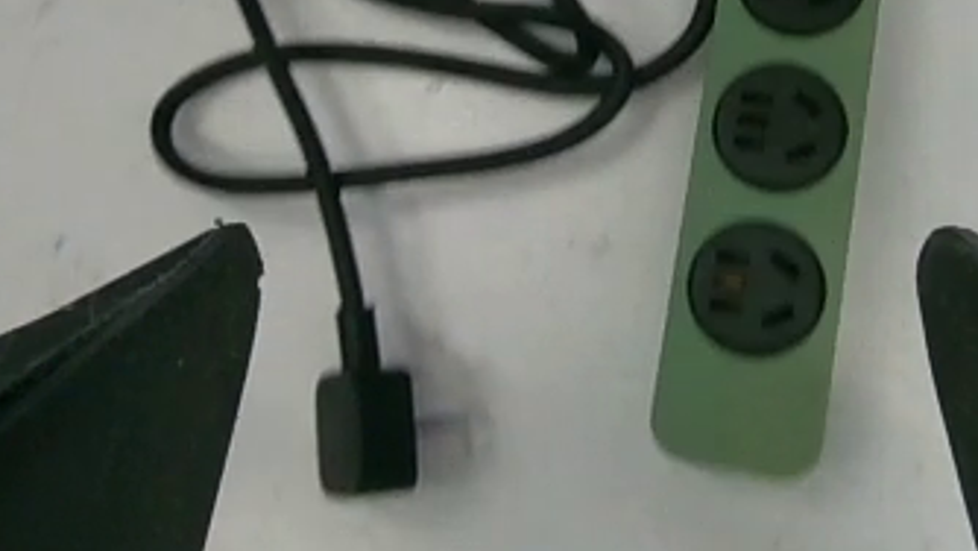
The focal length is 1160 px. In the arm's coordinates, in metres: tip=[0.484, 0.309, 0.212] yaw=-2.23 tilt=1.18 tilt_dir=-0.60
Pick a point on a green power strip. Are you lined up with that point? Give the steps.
Green power strip: pixel (745, 364)
Going straight down, the gripper lands at: (686, 369)
Error right in the image ≈ 0.015 m
Error up in the image ≈ 0.002 m
Image right, in the arm's axes = (cos(yaw), sin(yaw)) = (cos(-2.23), sin(-2.23)) = (-0.612, -0.790)
Image up, in the arm's axes = (-sin(yaw), cos(yaw)) = (0.790, -0.612)
Move = error right × image right + error up × image up = 0.015 × (-0.612, -0.790) + 0.002 × (0.790, -0.612) = (-0.008, -0.013) m
New position = tip + move = (0.484, 0.309) + (-0.008, -0.013) = (0.476, 0.296) m
Distance to move = √((-0.008)² + (-0.013)²) = 0.015 m
Lined up (within 0.02 m)? 0.015 < 0.02, so yes
